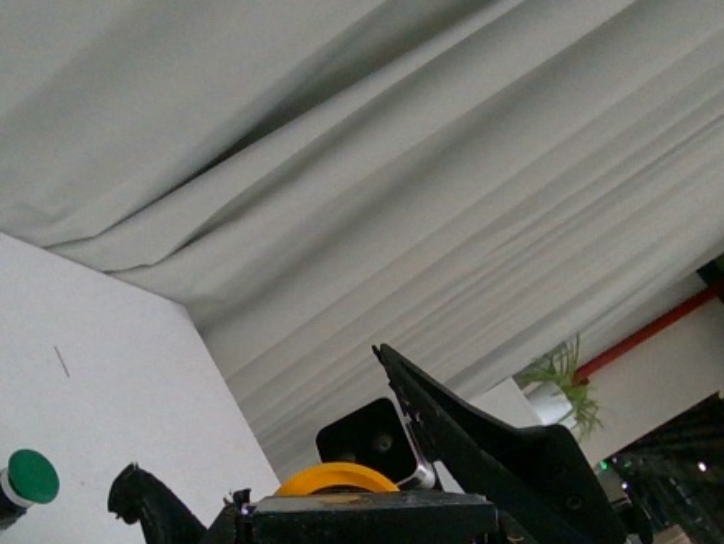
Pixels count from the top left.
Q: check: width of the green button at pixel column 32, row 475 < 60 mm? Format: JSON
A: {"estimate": true}
